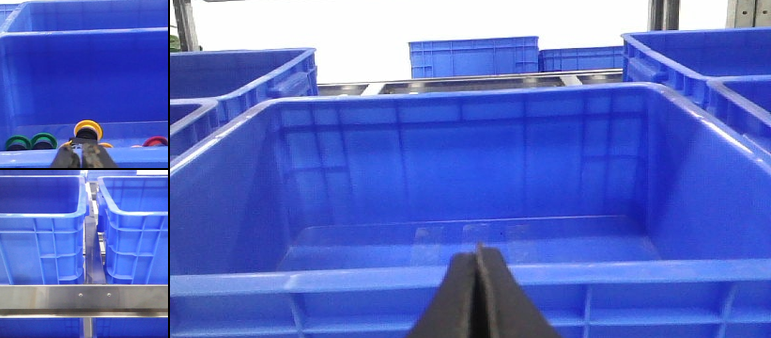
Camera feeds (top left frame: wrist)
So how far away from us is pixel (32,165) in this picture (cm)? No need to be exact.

20 centimeters.

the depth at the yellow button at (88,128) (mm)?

436 millimeters.

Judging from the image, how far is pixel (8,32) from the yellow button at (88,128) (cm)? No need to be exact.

22 centimeters.

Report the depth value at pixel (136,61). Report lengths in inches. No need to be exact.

20 inches.

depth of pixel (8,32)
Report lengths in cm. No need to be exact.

54 centimeters.

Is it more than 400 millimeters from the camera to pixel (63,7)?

Yes.

